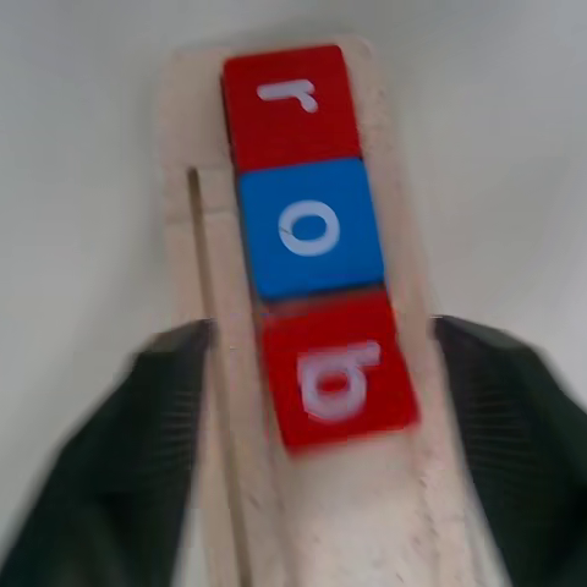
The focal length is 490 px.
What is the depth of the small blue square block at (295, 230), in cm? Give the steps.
Actual size ≈ 2.9 cm
Edge pixels: (246, 239), (375, 217)
Size in pixels = √((375 − 246)² + (239 − 217)²) = 131 px
Depth = focal length × actual size / size in pixels = 490 × 2.9 / 131 = 10.8 cm
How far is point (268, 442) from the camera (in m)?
0.105
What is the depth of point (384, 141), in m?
0.120
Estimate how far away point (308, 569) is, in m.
0.102
